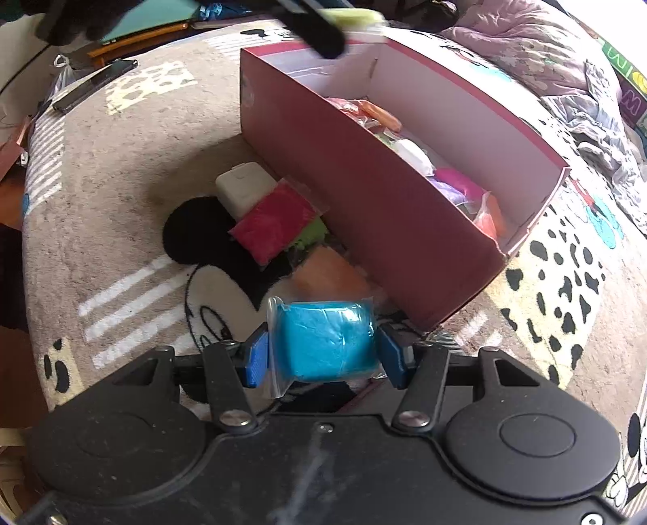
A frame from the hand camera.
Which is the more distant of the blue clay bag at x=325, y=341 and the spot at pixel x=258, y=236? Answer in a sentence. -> Of the two, the blue clay bag at x=325, y=341 and the spot at pixel x=258, y=236, the farther is the spot at pixel x=258, y=236.
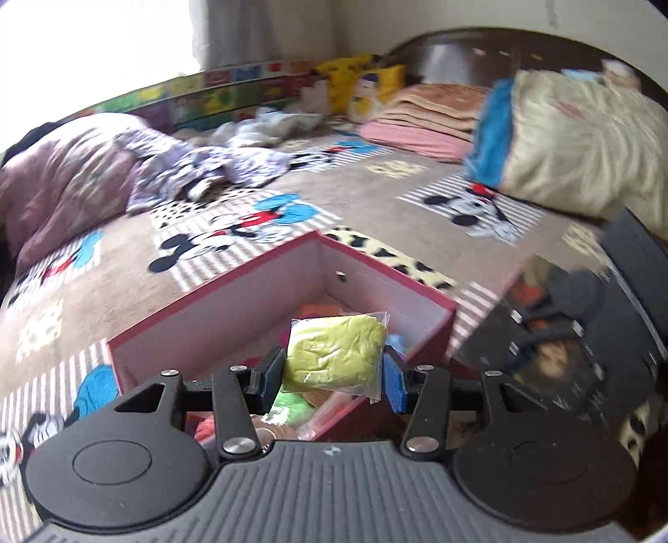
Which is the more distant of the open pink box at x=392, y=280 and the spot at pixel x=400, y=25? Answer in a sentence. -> Of the two, the open pink box at x=392, y=280 and the spot at pixel x=400, y=25, the farther is the spot at pixel x=400, y=25.
